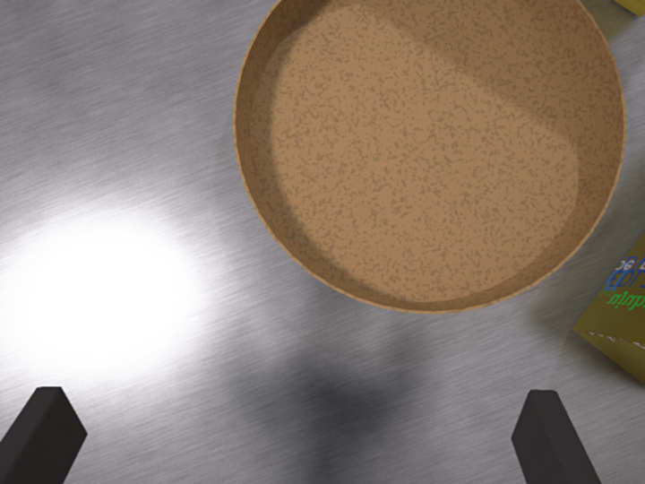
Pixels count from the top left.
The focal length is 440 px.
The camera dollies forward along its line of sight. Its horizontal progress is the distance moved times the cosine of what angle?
85°
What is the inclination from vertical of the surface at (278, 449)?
90°
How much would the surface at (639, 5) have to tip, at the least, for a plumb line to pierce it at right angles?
90°
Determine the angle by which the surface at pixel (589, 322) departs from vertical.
0°
